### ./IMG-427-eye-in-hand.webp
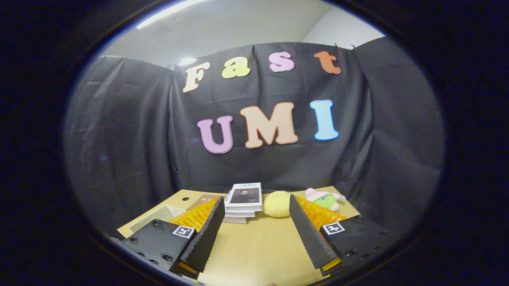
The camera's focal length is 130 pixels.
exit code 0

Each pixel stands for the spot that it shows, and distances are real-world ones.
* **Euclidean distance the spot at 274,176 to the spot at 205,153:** 599 mm.
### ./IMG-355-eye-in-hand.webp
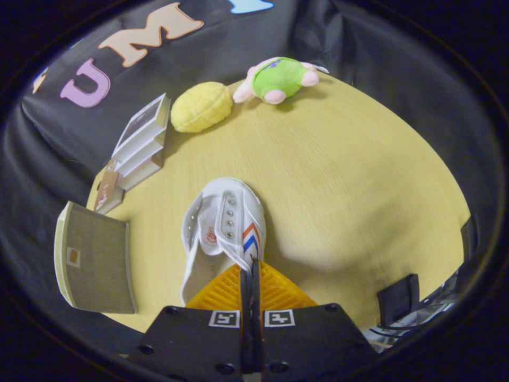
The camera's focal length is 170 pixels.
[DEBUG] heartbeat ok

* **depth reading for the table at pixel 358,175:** 214 mm.
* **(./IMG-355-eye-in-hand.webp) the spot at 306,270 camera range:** 187 mm.
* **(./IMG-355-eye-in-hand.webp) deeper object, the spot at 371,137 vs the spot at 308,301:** The spot at 371,137.
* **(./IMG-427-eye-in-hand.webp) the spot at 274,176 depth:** 927 mm.
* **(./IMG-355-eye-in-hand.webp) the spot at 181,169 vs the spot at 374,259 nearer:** The spot at 374,259.
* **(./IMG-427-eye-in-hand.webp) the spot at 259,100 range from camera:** 881 mm.
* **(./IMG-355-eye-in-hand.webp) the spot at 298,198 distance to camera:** 234 mm.
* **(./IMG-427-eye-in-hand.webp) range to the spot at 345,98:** 724 mm.
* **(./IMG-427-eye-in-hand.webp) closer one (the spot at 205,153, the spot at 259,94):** The spot at 259,94.
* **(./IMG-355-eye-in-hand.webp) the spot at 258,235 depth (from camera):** 173 mm.
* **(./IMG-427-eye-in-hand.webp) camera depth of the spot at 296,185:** 877 mm.
